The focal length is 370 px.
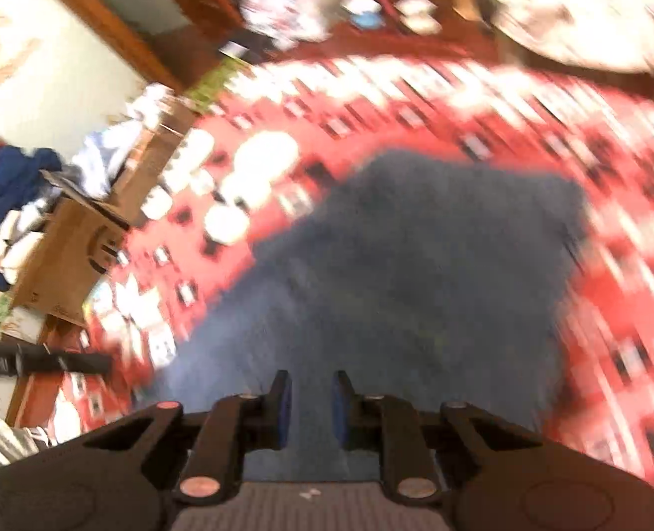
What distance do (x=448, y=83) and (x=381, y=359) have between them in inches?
10.63

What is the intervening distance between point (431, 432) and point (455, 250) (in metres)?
0.18

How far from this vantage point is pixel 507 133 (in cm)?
27.2

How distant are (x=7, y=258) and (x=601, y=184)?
1.42m

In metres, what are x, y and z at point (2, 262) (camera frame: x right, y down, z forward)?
(-1.075, -0.035, 0.879)

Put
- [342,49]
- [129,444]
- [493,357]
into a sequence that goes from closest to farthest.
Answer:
[129,444] → [493,357] → [342,49]

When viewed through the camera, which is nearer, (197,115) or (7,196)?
(7,196)

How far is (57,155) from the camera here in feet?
3.38

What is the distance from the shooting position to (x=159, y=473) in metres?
0.06

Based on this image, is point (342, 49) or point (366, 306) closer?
point (366, 306)

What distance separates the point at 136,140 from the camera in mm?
1190

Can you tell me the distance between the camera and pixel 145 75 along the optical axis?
1371 millimetres

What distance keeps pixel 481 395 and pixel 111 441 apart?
0.19 metres

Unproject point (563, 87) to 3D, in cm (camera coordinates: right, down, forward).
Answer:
(22.5, -17.2, 26.8)

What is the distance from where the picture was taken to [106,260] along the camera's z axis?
119.7cm

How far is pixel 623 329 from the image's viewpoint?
0.18 metres

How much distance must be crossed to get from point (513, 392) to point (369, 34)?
1.51 m

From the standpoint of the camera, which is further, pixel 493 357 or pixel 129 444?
pixel 493 357

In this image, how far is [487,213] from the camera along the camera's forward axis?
0.800 ft

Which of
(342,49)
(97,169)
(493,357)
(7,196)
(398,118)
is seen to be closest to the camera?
(493,357)

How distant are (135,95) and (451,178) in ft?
5.38

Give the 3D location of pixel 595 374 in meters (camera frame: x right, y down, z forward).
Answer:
(0.167, 0.063, 0.177)

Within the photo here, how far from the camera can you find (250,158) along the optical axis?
1.239 feet
